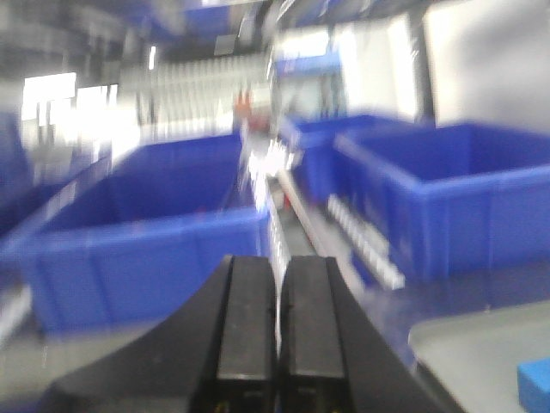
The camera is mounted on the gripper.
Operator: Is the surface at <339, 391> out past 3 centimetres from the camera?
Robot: Yes
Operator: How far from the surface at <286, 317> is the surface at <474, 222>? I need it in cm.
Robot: 58.6
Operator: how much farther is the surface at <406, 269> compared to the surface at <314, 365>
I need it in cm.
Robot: 60.1
